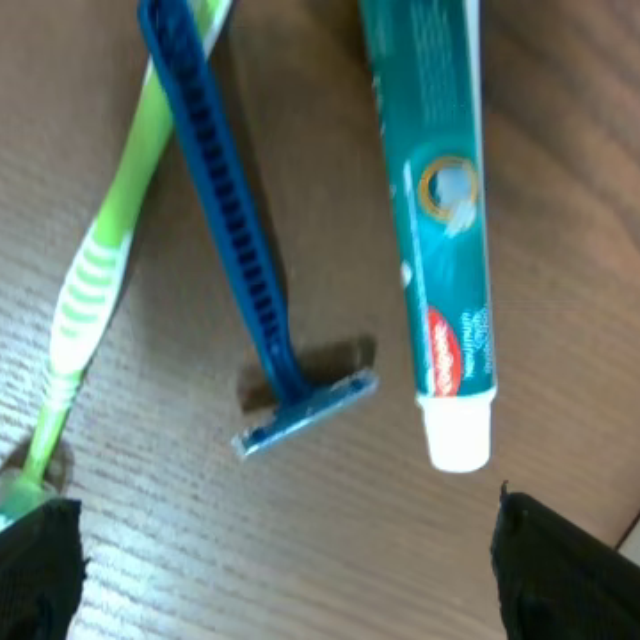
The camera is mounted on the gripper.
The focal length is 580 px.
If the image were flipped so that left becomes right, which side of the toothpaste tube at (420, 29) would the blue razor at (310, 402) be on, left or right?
right
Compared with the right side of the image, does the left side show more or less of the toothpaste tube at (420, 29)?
less
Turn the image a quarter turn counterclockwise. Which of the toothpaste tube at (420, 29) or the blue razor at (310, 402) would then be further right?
the blue razor
